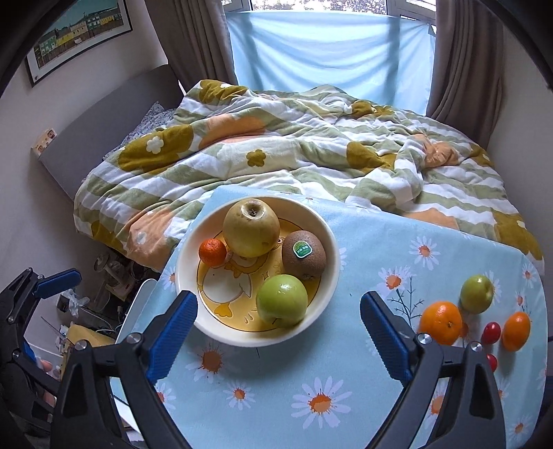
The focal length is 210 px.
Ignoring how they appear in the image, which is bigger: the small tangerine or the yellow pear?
The yellow pear
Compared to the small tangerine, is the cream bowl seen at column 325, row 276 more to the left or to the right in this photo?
Right
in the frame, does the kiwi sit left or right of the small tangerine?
Right
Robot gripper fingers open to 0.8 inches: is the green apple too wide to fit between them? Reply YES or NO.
YES
